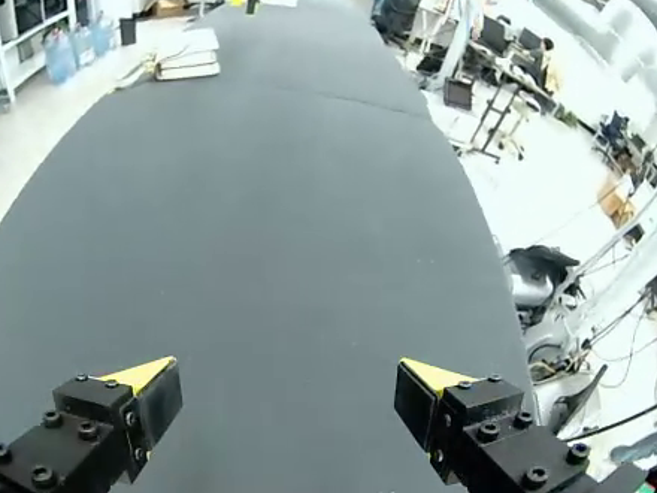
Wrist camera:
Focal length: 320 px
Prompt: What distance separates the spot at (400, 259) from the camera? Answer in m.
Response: 0.363m

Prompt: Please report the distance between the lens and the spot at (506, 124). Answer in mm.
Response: 2697mm

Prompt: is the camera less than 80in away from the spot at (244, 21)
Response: yes

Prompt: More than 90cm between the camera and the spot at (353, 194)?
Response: no

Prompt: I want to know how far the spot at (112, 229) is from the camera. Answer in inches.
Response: 11.6in

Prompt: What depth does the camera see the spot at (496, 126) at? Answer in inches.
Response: 80.6in

